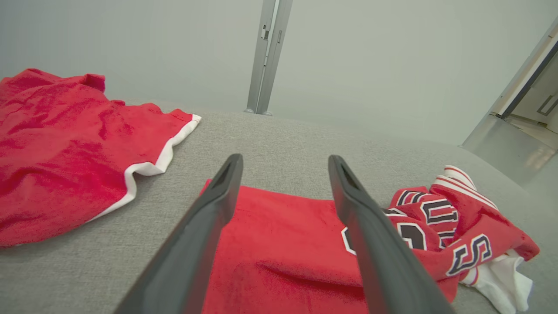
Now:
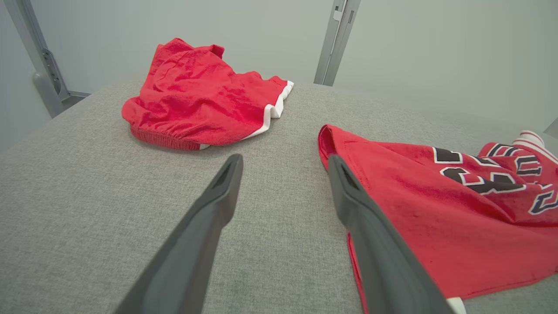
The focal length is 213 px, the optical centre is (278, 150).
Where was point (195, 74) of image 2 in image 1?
[50, 118]
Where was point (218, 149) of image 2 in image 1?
[48, 241]
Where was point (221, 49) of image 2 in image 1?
[101, 78]
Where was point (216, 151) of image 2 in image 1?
[44, 245]
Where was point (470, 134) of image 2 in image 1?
[392, 166]
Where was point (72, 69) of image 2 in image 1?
out of view
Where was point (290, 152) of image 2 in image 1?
[163, 230]
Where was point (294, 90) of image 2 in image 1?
[200, 127]
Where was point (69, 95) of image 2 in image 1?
out of view
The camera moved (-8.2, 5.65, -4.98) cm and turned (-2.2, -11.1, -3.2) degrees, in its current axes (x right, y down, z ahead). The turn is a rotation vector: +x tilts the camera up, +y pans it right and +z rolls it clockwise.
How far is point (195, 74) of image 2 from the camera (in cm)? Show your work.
In image 1: (50, 118)
Lens distortion: too large to triangulate
Estimated depth: about 32.5 cm
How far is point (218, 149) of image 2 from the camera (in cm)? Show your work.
In image 1: (48, 241)
Lens distortion: too large to triangulate
Estimated depth: about 24.0 cm
